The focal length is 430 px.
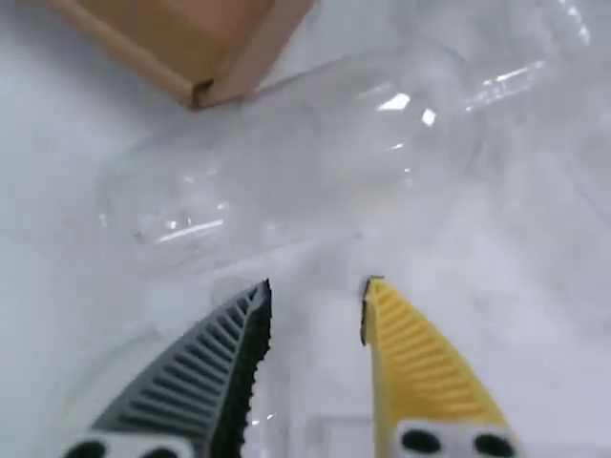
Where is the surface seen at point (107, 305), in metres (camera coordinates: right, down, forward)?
(-0.081, 0.031, 0.176)

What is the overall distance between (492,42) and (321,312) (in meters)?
0.106

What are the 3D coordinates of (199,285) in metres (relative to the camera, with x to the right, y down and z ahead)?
(-0.042, 0.021, 0.166)

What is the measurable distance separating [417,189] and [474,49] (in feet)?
0.146

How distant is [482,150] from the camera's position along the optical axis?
0.136 m

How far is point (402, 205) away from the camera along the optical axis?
14.5 centimetres

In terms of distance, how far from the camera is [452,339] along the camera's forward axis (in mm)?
159

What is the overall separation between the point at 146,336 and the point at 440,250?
4.79 inches

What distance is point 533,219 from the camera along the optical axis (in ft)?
0.462

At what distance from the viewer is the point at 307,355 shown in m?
0.171

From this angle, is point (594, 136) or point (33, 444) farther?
point (33, 444)

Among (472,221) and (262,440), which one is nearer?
(472,221)

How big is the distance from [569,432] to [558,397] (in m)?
0.018

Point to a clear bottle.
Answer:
(287,162)

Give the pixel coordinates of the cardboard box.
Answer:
[205,43]

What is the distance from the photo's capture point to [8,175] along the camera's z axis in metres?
0.164

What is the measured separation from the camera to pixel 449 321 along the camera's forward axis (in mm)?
157

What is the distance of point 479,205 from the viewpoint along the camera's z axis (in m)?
0.142

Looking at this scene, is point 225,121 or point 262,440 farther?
point 262,440
